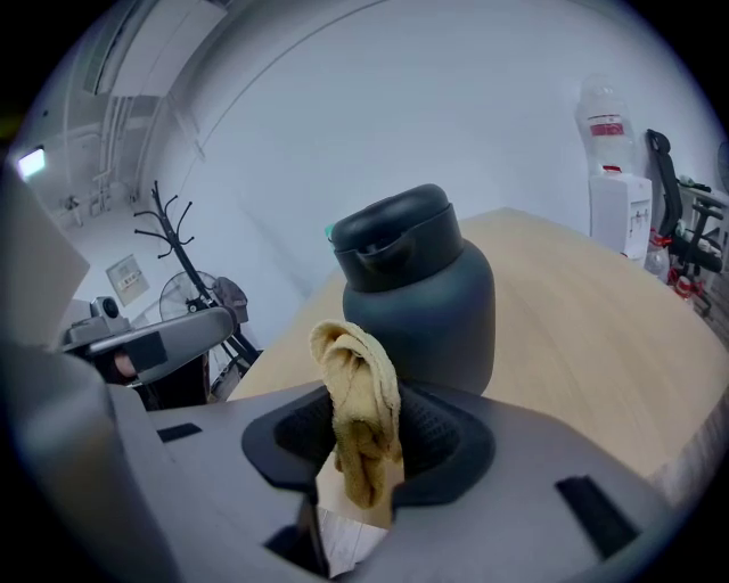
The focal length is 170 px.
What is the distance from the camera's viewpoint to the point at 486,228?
1.861 feet

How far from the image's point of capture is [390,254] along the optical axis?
90 mm

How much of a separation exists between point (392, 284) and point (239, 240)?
5.361ft

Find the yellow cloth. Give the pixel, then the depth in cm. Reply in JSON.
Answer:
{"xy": [355, 382], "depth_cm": 9.1}

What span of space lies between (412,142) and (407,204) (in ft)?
3.050

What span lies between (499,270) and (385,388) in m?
0.395

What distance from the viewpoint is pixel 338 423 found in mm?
89

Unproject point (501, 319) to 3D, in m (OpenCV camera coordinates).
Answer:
(0.214, 0.043, 0.233)

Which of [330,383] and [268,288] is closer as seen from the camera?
[330,383]

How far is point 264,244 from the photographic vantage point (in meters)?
1.200

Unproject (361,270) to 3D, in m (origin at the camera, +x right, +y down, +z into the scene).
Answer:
(-0.003, -0.013, 0.105)

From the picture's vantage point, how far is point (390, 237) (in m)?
0.090

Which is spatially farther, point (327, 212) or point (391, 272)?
point (327, 212)

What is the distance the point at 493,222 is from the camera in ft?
1.938

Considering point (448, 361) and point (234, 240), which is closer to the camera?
point (448, 361)

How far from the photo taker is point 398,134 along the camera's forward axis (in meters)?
0.675

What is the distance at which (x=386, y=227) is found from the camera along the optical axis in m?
0.088

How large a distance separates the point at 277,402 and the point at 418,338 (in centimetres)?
9.1
